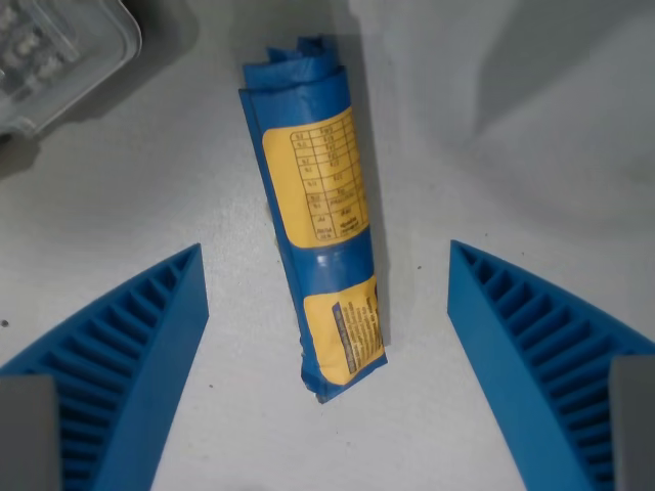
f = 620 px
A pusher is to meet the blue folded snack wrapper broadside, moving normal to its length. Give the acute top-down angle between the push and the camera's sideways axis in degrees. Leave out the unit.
7
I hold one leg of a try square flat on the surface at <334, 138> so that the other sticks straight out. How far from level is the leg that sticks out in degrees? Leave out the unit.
66
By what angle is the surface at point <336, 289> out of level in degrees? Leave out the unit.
3
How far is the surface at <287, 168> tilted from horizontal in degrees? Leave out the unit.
20
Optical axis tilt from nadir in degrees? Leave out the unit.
26
